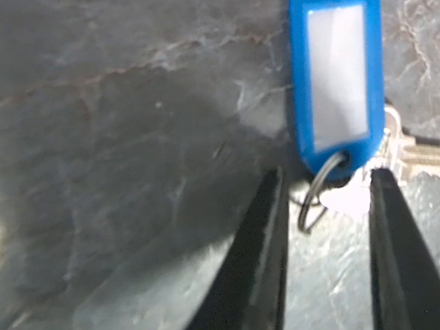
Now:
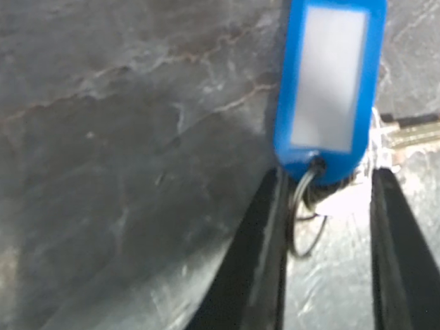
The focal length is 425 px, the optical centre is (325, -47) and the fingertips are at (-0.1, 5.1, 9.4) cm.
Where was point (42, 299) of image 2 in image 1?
[101, 260]
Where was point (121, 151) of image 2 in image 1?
[185, 122]
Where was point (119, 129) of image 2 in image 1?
[185, 101]
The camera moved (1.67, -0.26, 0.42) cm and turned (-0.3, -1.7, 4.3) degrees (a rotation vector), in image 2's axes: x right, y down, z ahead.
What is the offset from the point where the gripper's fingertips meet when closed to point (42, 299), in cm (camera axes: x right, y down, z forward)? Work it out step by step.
Same point in image 1: (101, 260)
Lens distortion: small
Corrected for the turn = (101, 260) rotated by (0.3, 1.7, -4.3) degrees = (141, 267)
Disparity in x = 141 - 42 = 99 px
Pixels from centre = 141 - 325 = -184 px
Depth = (focal length * move right - pixels from centre * move ahead) / disparity = (425 * 1.67 - (-184) * 0.42) / 99 = (709.75 - (-77.28)) / 99 = 787.03 / 99 = 7.9 cm
Right of the camera ≈ -5.3 cm
Down from the camera ≈ 6.1 cm
Offset = (right, down, depth) - fingertips = (-5.3, 6.1, 7.9) - (-0.1, 5.1, 9.4) = (-5.2, 1.0, -1.5) cm
If I closed now, would that point be between the fingertips? no
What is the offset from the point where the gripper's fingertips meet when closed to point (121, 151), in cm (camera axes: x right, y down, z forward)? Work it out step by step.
Same point in image 1: (185, 122)
Lens distortion: small
Corrected for the turn = (185, 122) rotated by (0.3, 1.7, -4.3) degrees = (212, 127)
Disparity in x = 212 - 121 = 91 px
Pixels from centre = 212 - 325 = -113 px
Depth = (focal length * move right - pixels from centre * move ahead) / disparity = (425 * 1.67 - (-113) * 0.42) / 91 = (709.75 - (-47.46)) / 91 = 757.21 / 91 = 8.3 cm
Right of the camera ≈ -4.0 cm
Down from the camera ≈ 3.6 cm
Offset = (right, down, depth) - fingertips = (-4.0, 3.6, 8.3) - (-0.1, 5.1, 9.4) = (-3.9, -1.5, -1.1) cm
If I closed now, would that point be between the fingertips? maybe
